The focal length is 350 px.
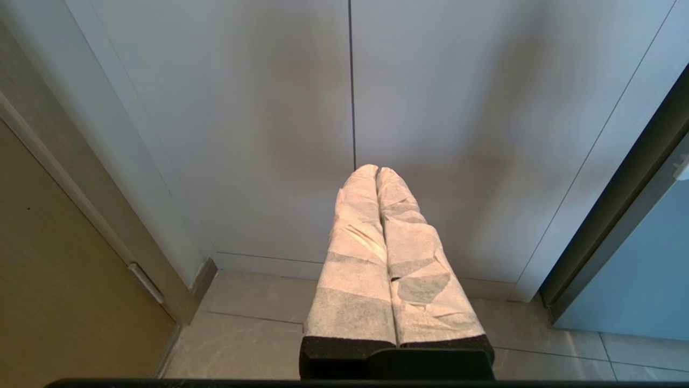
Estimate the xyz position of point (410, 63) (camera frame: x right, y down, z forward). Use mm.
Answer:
(115, -235, 613)

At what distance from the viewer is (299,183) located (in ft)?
2.827

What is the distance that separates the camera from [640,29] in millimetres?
527

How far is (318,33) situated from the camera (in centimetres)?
59.6

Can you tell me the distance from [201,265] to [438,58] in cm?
94.1

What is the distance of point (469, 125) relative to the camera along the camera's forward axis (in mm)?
682

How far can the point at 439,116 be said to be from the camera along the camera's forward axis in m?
0.678

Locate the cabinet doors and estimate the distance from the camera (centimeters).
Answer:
[352, 97], 67.5 centimeters

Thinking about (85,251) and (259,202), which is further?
(259,202)

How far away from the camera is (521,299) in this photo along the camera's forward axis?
3.531ft

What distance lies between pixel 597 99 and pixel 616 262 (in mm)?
385

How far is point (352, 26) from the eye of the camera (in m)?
0.580

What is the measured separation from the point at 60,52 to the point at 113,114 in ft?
0.480

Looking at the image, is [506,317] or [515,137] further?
[506,317]

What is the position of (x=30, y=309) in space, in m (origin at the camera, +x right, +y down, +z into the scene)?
(-0.525, 0.186, 0.587)

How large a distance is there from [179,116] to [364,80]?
406mm

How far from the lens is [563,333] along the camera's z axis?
3.345 ft

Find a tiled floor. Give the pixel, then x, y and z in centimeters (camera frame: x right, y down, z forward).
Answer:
(252, 312), at (-28.7, 35.6, 110.4)

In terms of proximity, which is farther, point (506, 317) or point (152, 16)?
point (506, 317)
